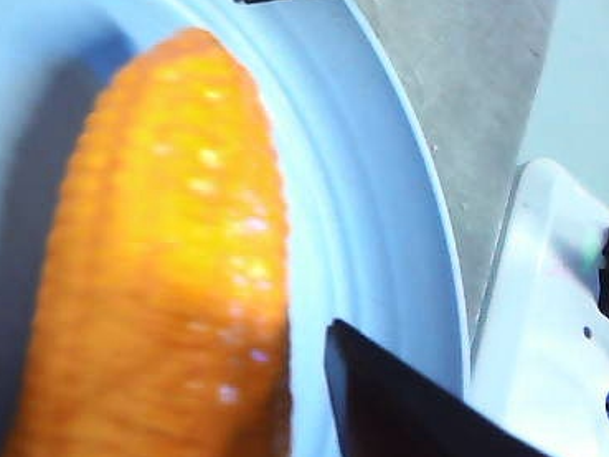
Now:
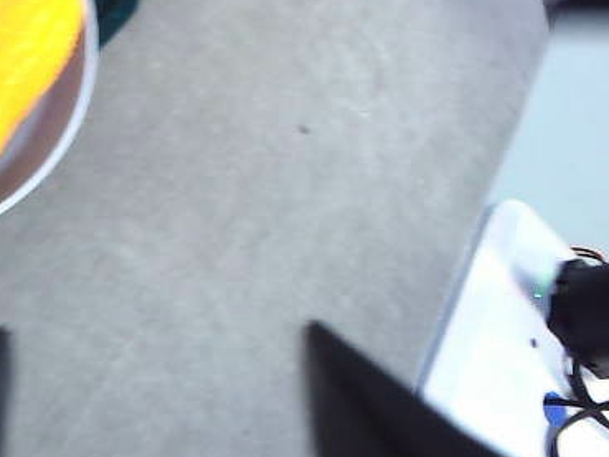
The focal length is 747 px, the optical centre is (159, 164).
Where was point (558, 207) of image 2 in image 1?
[595, 162]
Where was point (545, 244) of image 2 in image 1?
[585, 210]
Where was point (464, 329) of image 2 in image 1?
[506, 325]
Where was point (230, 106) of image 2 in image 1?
hidden
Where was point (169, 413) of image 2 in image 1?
out of view
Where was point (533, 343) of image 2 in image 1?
[587, 333]
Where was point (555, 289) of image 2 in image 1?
[604, 262]
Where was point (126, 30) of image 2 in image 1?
out of view
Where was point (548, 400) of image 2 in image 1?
out of view
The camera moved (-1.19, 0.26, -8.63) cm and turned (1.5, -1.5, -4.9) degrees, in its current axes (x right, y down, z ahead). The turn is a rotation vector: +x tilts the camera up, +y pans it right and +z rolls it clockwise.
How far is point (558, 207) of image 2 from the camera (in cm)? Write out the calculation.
In image 1: (595, 162)
Lens distortion: small
Corrected for the turn = (595, 162) rotated by (-1.5, 1.5, 4.9) degrees = (620, 220)
Parallax in x = 620 - 558 = 62 px
Pixels from centre = 620 - 159 = 461 px
Depth = (focal length * move right - pixels from centre * move ahead) / parallax = (747 * (-1.19) - 461 * (-8.63)) / 62 = (-888.93 - (-3978.43)) / 62 = 3089.5 / 62 = 49.8 cm
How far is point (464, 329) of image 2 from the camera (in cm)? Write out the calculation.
In image 1: (506, 325)
Lens distortion: small
Corrected for the turn = (506, 325) rotated by (-1.5, 1.5, 4.9) degrees = (516, 378)
Parallax in x = 516 - 464 = 52 px
Pixels from centre = 516 - 159 = 357 px
Depth = (focal length * move right - pixels from centre * move ahead) / parallax = (747 * (-1.19) - 357 * (-8.63)) / 52 = (-888.93 - (-3080.91)) / 52 = 2191.98 / 52 = 42.2 cm
